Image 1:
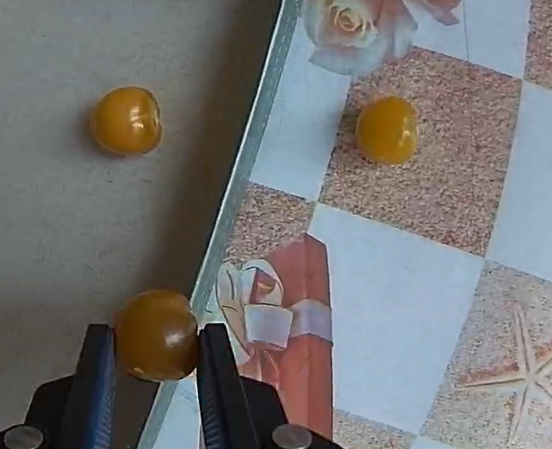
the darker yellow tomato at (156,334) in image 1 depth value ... 11.2 cm.
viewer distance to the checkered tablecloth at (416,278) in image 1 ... 17.4 cm.
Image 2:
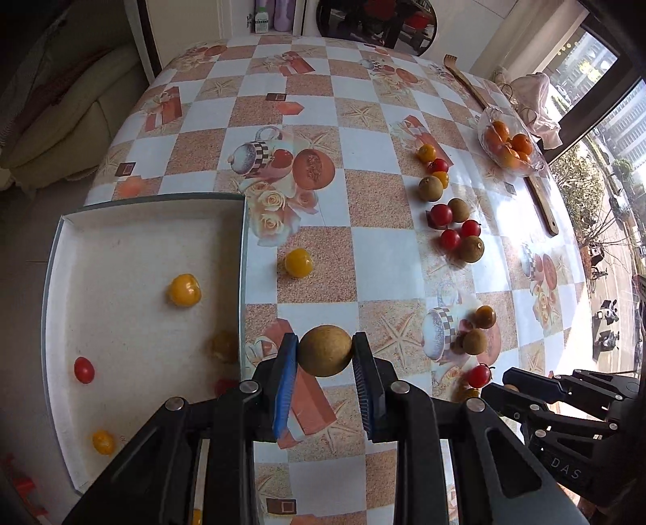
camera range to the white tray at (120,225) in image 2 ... 17.6 cm.
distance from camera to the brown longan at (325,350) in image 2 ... 10.8 cm.
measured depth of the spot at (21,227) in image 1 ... 18.9 cm.
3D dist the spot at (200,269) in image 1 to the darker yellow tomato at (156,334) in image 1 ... 3.9 cm.
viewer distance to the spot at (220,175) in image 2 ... 21.4 cm.
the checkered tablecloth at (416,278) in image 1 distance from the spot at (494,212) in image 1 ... 3.7 cm.
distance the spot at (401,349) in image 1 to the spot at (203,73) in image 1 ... 12.3 cm.
